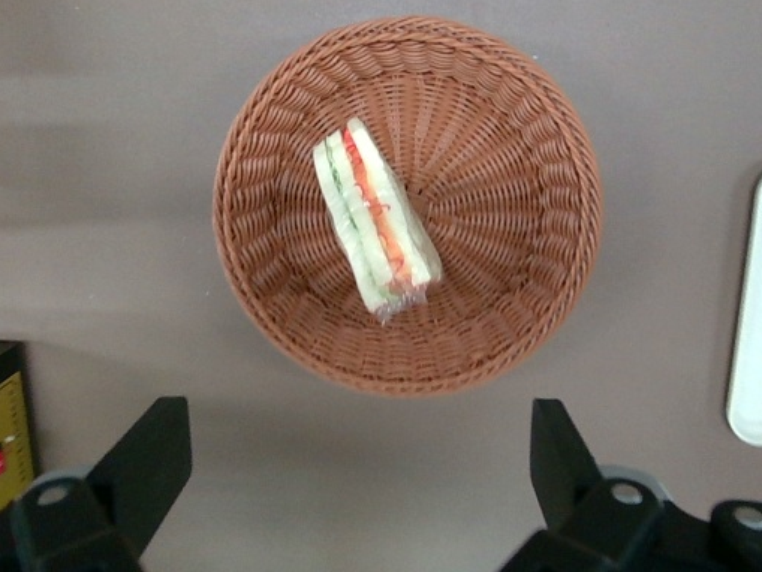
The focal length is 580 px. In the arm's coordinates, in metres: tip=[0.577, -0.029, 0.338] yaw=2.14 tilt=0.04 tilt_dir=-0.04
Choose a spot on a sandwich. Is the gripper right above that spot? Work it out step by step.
Sandwich: pixel (376, 222)
Where the gripper would land: (395, 231)
Offset right in the image ≈ -0.013 m
Offset up in the image ≈ 0.004 m
Image right, in the arm's axes = (cos(yaw), sin(yaw)) = (cos(2.14), sin(2.14)) = (-0.539, 0.842)
Image up, in the arm's axes = (-sin(yaw), cos(yaw)) = (-0.842, -0.539)
Move = offset right × image right + offset up × image up = -0.013 × (-0.539, 0.842) + 0.004 × (-0.842, -0.539) = (0.004, -0.013) m
Target = tip + move = (0.577, -0.029) + (0.004, -0.013) = (0.581, -0.042) m
Distance to move = √(0.004² + (-0.013)²) = 0.014 m
Lined up (within 0.02 m)? 0.014 < 0.02, so yes
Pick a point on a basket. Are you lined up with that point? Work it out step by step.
Basket: pixel (524, 289)
Where the gripper would land: (395, 231)
Offset right in the image ≈ 0.103 m
Offset up in the image ≈ -0.069 m
Image right, in the arm's axes = (cos(yaw), sin(yaw)) = (cos(2.14), sin(2.14)) = (-0.539, 0.842)
Image up, in the arm's axes = (-sin(yaw), cos(yaw)) = (-0.842, -0.539)
Move = offset right × image right + offset up × image up = 0.103 × (-0.539, 0.842) + (-0.069) × (-0.842, -0.539) = (0.003, 0.124) m
Target = tip + move = (0.577, -0.029) + (0.003, 0.124) = (0.580, 0.095) m
Distance to move = √(0.003² + 0.124²) = 0.124 m
Lined up (within 0.02 m)? 0.124 ≥ 0.02, so no
